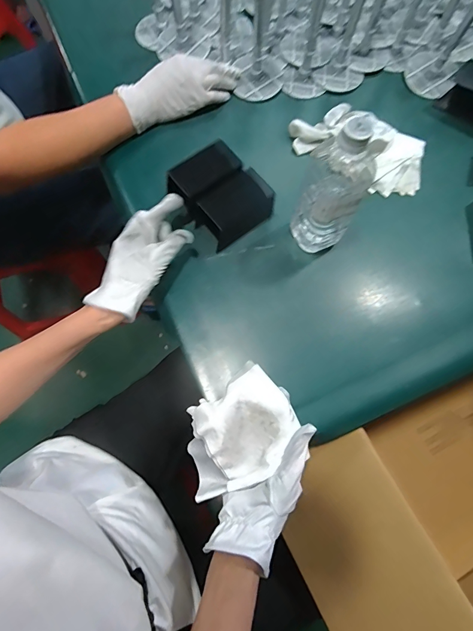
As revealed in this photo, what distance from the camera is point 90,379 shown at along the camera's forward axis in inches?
47.50

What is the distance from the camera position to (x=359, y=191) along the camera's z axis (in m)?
0.406

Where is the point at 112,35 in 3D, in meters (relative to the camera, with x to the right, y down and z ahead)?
(-0.242, -0.547, 0.705)

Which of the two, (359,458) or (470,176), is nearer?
(359,458)

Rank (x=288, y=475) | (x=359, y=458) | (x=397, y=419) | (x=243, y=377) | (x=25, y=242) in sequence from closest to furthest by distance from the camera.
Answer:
(x=288, y=475) → (x=243, y=377) → (x=359, y=458) → (x=25, y=242) → (x=397, y=419)

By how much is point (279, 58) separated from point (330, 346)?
0.517m

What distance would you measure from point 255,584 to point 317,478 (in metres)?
0.200

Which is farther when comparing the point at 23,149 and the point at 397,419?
the point at 397,419

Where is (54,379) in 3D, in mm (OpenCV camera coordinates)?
(-595, 209, 1184)

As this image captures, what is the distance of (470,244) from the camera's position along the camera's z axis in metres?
0.544

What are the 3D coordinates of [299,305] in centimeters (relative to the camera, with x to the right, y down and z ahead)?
(8.8, -1.5, 50.5)

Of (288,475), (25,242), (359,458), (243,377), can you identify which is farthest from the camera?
(25,242)

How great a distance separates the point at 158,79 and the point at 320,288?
16.08 inches

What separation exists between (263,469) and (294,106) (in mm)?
575

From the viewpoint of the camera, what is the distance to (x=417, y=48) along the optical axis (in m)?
0.651

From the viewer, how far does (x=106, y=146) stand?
56.7 cm

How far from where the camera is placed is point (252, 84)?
0.618 metres

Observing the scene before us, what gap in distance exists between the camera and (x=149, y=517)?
1.517 feet

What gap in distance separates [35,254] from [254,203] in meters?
0.493

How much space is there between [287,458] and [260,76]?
0.607 metres

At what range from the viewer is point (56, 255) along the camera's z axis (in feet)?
2.533

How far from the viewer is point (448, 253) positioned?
0.541 m

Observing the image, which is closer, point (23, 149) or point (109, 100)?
point (23, 149)
